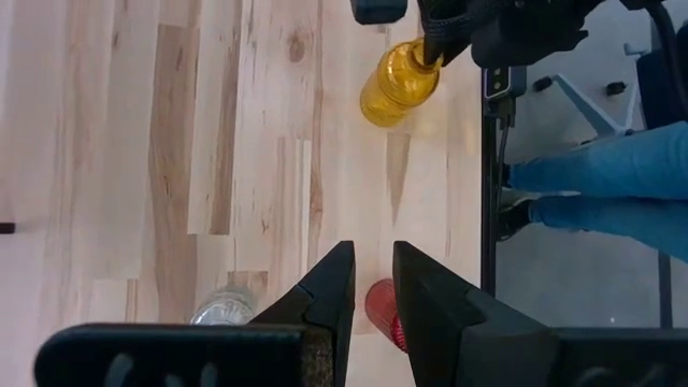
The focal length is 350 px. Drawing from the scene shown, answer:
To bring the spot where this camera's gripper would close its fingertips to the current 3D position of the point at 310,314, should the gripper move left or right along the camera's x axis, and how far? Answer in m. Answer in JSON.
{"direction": "left", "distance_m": 0.017}

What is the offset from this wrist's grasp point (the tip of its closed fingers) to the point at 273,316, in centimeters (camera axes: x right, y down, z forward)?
(-2.3, 0.2, -4.7)

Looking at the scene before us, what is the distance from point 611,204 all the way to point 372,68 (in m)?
0.91

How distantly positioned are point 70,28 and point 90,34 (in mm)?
19

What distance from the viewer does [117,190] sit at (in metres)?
0.36

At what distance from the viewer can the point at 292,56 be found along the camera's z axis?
415 millimetres

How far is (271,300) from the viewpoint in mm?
396

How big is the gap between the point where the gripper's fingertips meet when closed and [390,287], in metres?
0.30

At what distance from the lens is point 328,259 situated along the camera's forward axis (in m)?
0.09

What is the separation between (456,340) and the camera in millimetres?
61

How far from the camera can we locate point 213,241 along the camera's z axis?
0.38 metres

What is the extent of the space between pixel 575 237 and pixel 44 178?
1738 millimetres

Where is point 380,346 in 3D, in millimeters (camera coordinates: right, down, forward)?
(41, 182, 422)

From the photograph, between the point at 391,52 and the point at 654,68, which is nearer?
the point at 391,52

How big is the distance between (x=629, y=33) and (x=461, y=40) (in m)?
1.99

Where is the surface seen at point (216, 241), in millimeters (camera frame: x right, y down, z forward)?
(-143, 49, 385)

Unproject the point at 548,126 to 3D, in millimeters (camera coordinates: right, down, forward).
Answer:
(875, -304, 1493)

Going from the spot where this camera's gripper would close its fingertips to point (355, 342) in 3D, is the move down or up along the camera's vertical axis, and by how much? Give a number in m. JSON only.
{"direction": "down", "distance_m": 0.155}

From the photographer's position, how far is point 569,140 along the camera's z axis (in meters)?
1.51

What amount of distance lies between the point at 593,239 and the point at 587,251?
6.3cm

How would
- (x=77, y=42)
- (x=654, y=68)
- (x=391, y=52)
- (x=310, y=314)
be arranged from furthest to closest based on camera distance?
(x=654, y=68) → (x=77, y=42) → (x=391, y=52) → (x=310, y=314)

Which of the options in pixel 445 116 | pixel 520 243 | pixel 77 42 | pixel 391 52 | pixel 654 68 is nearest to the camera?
pixel 391 52

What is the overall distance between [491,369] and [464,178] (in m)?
0.43

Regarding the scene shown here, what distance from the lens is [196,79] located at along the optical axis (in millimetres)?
388

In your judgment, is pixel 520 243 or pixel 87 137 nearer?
pixel 87 137

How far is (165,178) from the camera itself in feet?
1.23

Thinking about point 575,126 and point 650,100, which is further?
point 575,126
